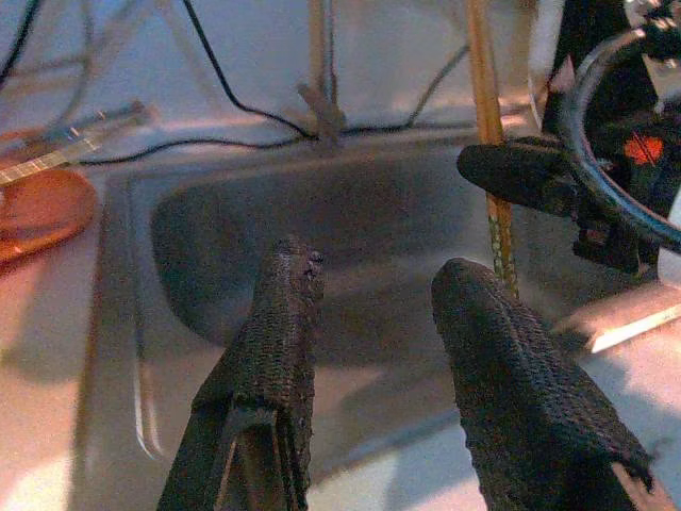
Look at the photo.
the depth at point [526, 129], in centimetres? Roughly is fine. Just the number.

67

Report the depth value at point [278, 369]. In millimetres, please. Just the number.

63

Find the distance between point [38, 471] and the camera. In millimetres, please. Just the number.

147

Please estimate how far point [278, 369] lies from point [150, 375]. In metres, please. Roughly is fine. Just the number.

0.15

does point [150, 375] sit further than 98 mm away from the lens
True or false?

true

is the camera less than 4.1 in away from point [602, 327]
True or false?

false

